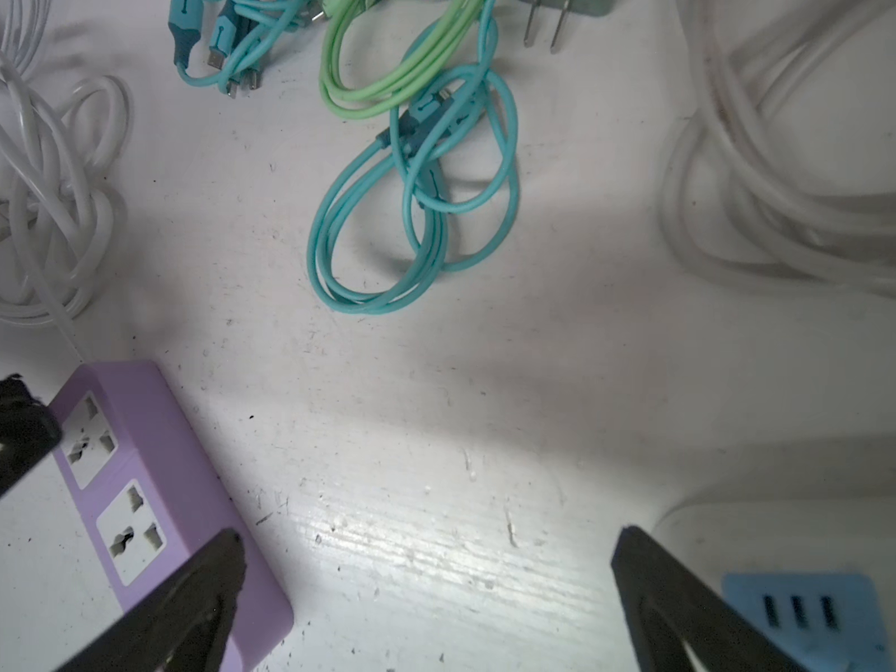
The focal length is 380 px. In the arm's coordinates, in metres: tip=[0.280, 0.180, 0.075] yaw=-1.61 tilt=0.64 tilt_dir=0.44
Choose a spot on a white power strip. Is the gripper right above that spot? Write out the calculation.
White power strip: at (827, 535)
Spot straight below the gripper: (477, 474)
Offset right in the image ≈ 0.101 m
Offset up in the image ≈ -0.001 m
Image right, in the arm's axes = (cos(yaw), sin(yaw)) = (cos(-1.61), sin(-1.61)) = (-0.039, -0.999)
Image up, in the arm's axes = (-sin(yaw), cos(yaw)) = (0.999, -0.039)
Move = offset right × image right + offset up × image up = 0.101 × (-0.039, -0.999) + (-0.001) × (0.999, -0.039) = (-0.005, -0.101) m
New position = tip + move = (0.280, 0.180) + (-0.005, -0.101) = (0.275, 0.079) m
Length of the move = √((-0.005)² + (-0.101)²) = 0.101 m
Lined up (within 0.02 m)? 0.101 ≥ 0.02, so no
